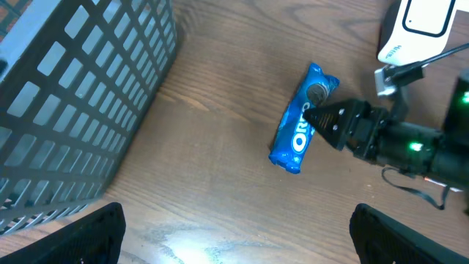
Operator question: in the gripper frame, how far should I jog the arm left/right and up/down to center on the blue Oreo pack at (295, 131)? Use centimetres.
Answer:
right by 9.5 cm / down by 9.4 cm
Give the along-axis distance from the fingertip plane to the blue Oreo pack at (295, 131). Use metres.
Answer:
approx. 0.272 m
